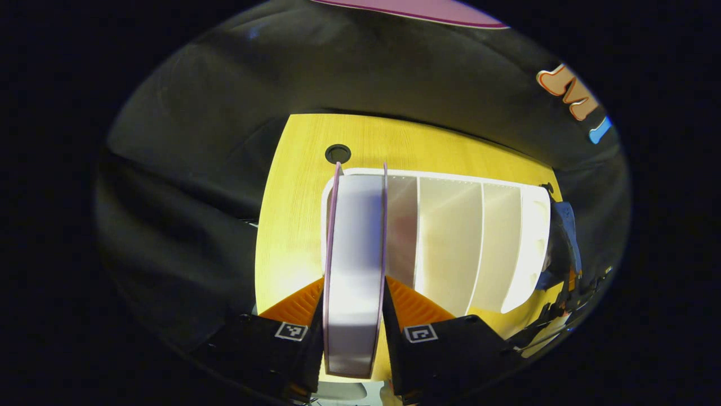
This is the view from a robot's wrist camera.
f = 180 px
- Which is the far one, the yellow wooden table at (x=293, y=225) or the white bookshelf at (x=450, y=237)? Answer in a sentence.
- It would be the yellow wooden table.
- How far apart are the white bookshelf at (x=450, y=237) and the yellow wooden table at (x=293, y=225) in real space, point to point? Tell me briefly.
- Just about 25.6 cm.
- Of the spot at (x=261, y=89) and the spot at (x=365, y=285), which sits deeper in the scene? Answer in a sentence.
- The spot at (x=261, y=89) sits farther back.
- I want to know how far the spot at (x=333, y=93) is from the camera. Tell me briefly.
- Roughly 29.5 cm.
